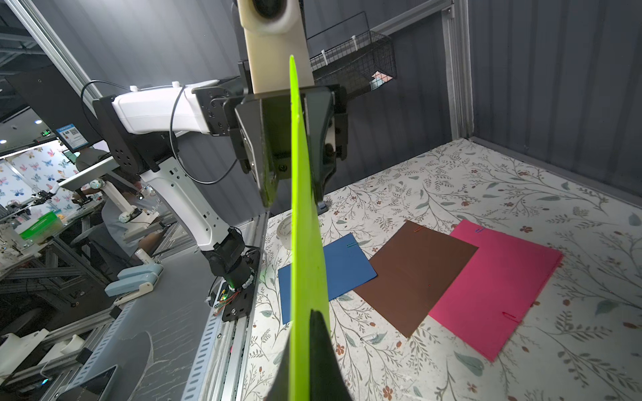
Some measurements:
> Would a 0.07 metres advance of the TCP along its approach vector fall short of the pink sheet at [482, 306]?
yep
> Measure the sideways offset of the brown sheet at [420, 261] from the jaws. Reply in plain English.
Looks like 0.210 metres right.
> Should the end effector go left or right so it's aligned with the pink sheet at [482, 306]? Reply in plain English.
Right for the pink sheet at [482, 306].
> How far forward along the approach axis does the brown sheet at [420, 261] sit relative to the gripper's fingertips? Reply in plain English.
0.279 metres.
